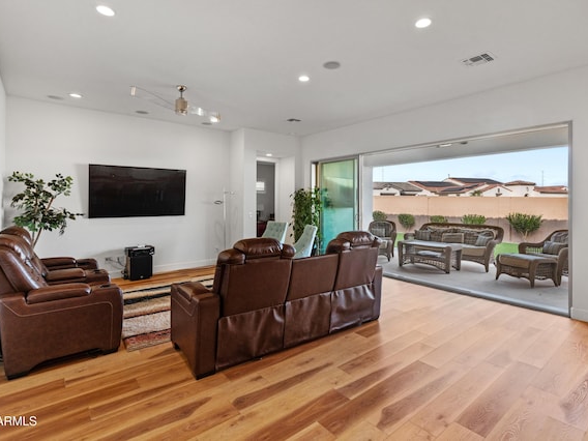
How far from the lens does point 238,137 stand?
21.9 ft

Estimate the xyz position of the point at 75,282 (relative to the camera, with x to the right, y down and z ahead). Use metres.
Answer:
(-2.37, 0.67, 3.48)

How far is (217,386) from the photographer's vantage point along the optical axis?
2275 mm

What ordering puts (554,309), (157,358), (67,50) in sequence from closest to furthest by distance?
(157,358) → (67,50) → (554,309)

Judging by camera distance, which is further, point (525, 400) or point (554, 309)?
point (554, 309)

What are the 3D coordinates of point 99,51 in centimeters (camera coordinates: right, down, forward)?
(-199, -174, 330)

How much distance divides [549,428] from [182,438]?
211cm

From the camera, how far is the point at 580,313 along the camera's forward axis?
3623 millimetres

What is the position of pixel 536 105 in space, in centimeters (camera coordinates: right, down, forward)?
(296, -141, 389)

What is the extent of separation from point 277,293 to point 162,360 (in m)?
1.12

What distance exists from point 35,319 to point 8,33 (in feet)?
8.64

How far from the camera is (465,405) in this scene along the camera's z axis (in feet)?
6.82

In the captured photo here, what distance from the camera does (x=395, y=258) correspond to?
816 cm

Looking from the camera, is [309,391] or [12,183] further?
[12,183]

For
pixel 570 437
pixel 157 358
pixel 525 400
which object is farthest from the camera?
pixel 157 358

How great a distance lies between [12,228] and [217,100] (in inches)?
119

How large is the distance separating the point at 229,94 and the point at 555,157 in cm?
660

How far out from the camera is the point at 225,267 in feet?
7.75

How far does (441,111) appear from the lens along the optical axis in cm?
481

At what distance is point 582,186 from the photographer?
359 cm

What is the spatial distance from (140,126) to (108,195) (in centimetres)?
137

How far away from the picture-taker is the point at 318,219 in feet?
23.0

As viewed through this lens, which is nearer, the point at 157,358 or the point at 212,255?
the point at 157,358
